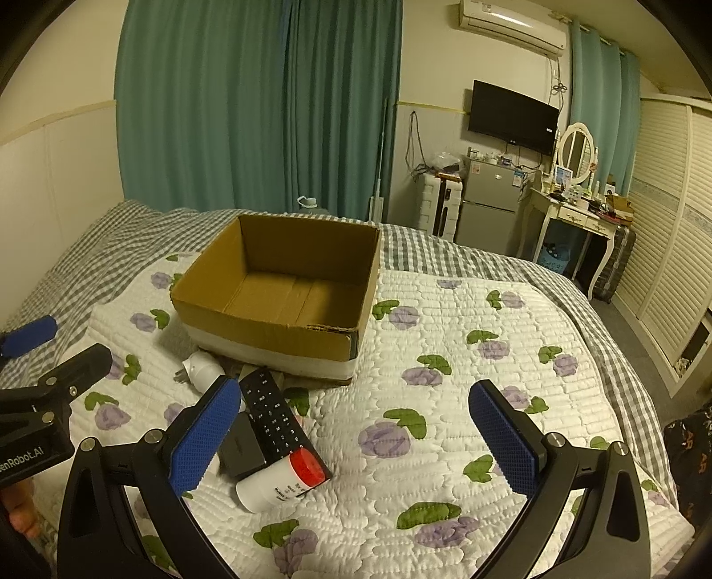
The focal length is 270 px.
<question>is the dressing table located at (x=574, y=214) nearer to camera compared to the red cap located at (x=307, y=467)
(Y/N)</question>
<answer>N.</answer>
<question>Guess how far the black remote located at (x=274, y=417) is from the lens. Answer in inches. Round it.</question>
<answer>10 in.</answer>
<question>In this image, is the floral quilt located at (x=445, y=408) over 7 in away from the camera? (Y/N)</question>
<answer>Y.</answer>
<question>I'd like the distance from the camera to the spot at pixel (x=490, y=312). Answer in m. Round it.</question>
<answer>0.40 m.</answer>
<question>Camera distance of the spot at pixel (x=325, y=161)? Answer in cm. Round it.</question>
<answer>212 cm.</answer>
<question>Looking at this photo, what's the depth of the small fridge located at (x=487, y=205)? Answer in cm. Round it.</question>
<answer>165 cm.</answer>
